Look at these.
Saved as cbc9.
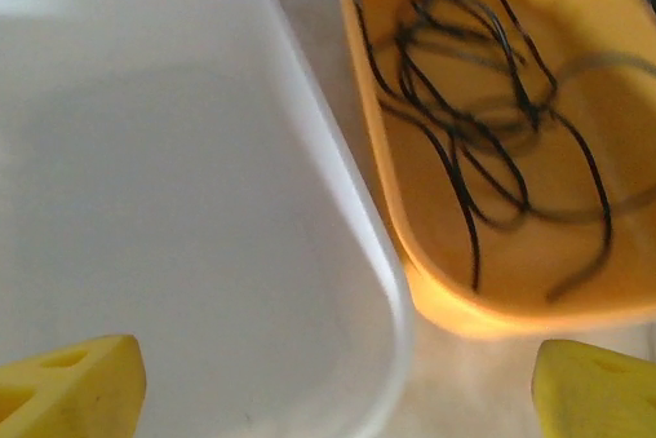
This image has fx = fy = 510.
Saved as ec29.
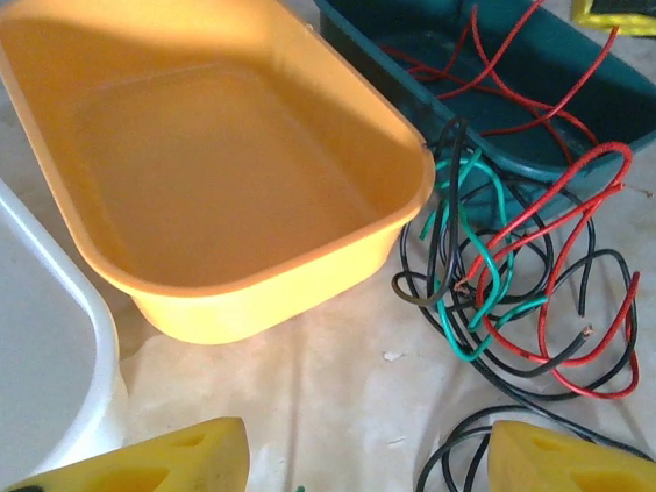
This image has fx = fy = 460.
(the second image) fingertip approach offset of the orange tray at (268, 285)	8.5 cm
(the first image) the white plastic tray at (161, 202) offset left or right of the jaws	8.9 cm to the left
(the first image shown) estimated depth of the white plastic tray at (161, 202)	25.6 cm
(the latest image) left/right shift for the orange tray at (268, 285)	3.8 cm to the left
